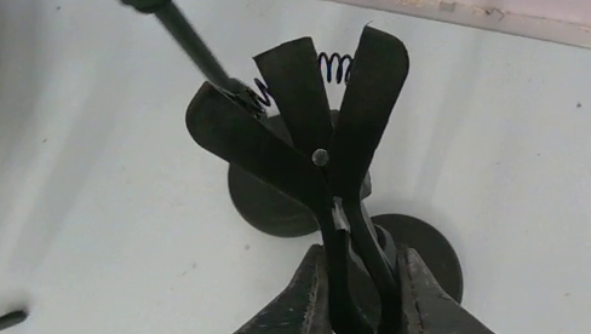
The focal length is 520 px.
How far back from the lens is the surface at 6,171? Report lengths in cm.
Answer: It's about 53.0 cm away.
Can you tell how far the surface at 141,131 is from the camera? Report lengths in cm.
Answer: 51.1 cm or so.
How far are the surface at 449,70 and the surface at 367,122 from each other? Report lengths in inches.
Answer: Close to 14.5 in.
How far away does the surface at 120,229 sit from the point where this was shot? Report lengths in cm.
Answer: 48.0 cm or so.
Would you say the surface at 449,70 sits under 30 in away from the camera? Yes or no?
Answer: Yes
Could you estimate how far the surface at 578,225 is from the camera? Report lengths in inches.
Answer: Estimated at 15.1 in.
